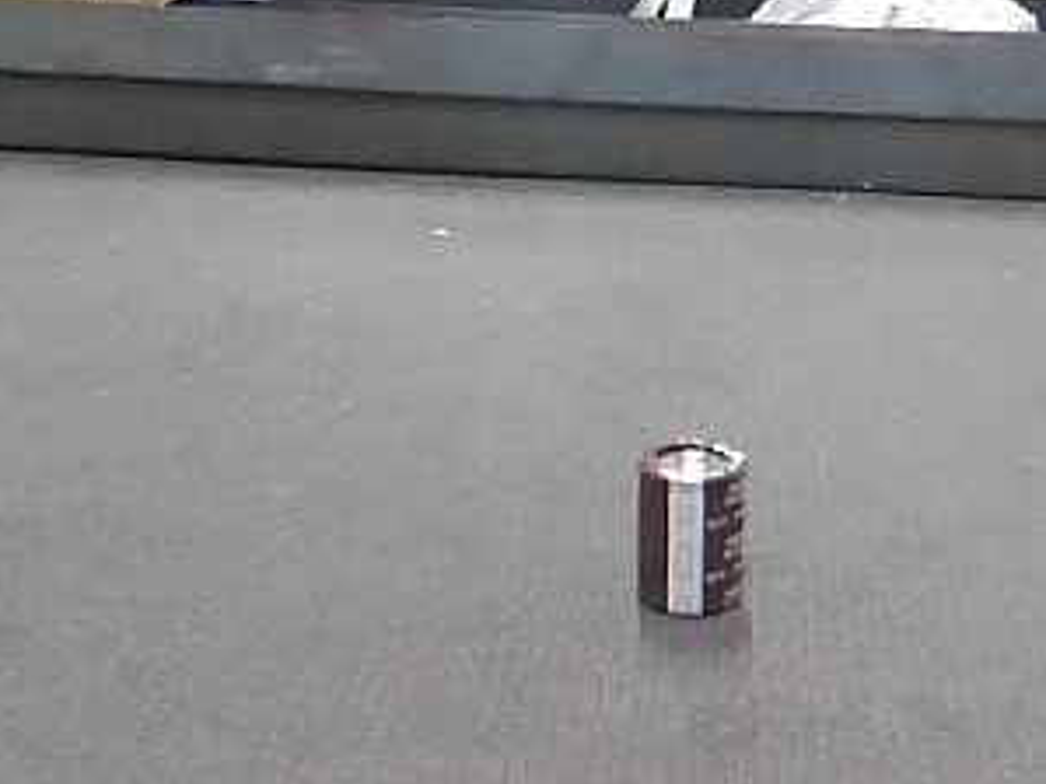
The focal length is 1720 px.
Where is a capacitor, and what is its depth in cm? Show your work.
Position in the image: (694, 530)
Endpoints: (690, 442), (690, 617)
Size in pixels = 617 − 442 = 175 px
Physical size ≈ 4.9 cm
Depth = focal length × physical size ÷ size in pixels = 1720 × 4.9 ÷ 175 = 48.2 cm
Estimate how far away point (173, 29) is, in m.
0.896
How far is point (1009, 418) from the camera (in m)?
0.623
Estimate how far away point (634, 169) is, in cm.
91.3
